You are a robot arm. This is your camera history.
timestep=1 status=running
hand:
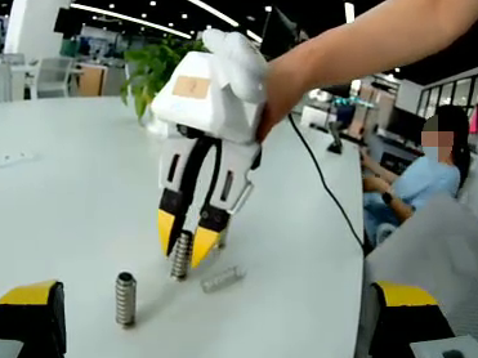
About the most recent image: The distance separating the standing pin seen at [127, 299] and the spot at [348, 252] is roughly 13.7 inches.
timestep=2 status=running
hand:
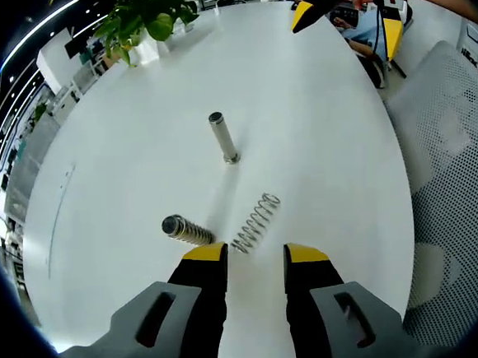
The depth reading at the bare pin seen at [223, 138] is 5.5 inches.
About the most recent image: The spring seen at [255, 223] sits 5.6 inches from the camera.
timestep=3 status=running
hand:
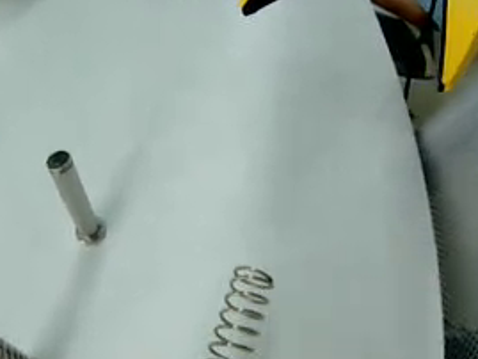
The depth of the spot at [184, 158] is 9.1 inches.
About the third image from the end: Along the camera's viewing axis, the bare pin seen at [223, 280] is 11.0 inches out.
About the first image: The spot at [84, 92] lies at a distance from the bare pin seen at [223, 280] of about 191.8 inches.
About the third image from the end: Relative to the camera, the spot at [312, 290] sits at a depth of 12.0 inches.
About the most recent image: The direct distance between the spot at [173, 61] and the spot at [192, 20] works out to 3.3 inches.
